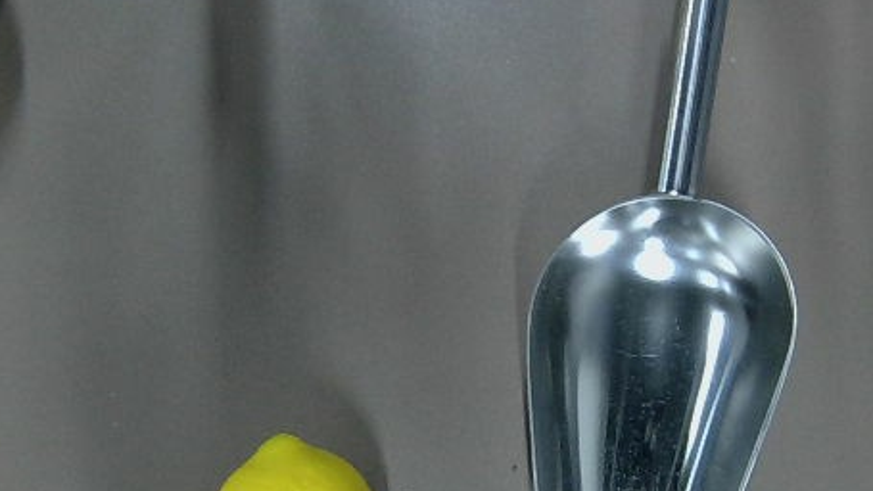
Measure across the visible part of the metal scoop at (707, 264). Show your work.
True size ≈ 7.8 cm
Edges: (586, 224), (794, 293)
Size in the image = √((794 − 586)² + (293 − 224)²) = 219 px
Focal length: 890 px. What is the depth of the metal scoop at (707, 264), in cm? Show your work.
Depth = focal length × true size ÷ size in the image = 890 × 7.8 ÷ 219 = 31.7 cm
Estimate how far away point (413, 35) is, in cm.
36.6
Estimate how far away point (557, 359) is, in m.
0.33
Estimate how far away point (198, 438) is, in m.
0.36
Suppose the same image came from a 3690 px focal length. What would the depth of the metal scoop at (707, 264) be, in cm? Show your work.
Depth = focal length × true size ÷ size in the image = 3690 × 7.8 ÷ 219 = 131.4 cm
